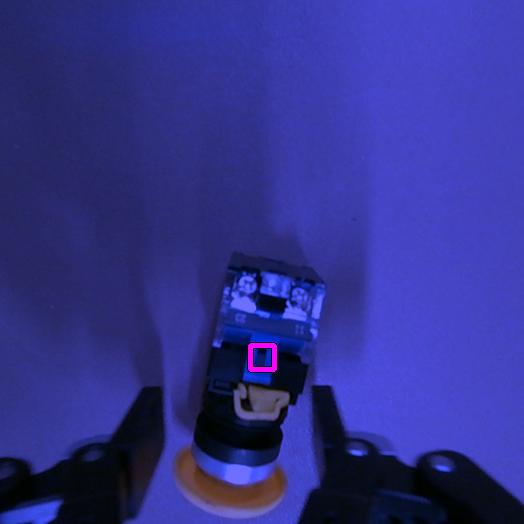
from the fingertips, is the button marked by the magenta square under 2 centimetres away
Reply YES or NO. NO
